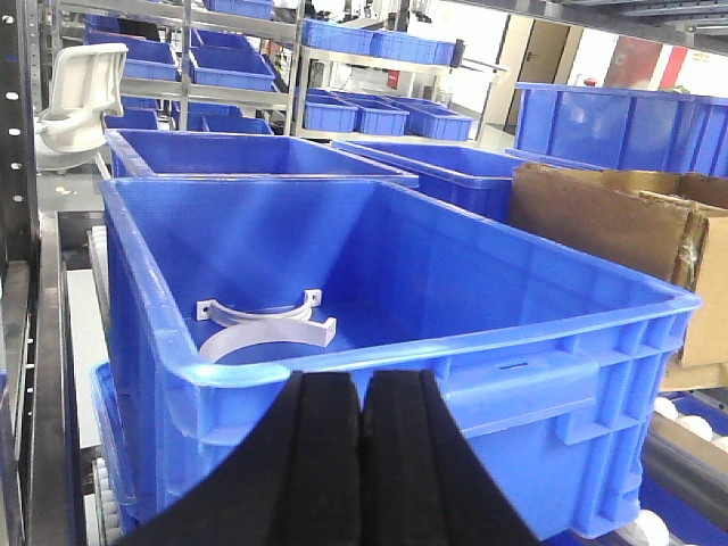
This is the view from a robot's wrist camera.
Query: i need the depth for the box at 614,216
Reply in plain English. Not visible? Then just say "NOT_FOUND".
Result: Measured from the camera, the box at 614,216 is 0.626 metres away.
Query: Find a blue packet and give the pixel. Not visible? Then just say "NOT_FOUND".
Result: NOT_FOUND
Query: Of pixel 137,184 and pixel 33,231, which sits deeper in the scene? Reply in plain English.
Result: Seen from the camera, of pixel 137,184 and pixel 33,231 the further one is pixel 33,231.
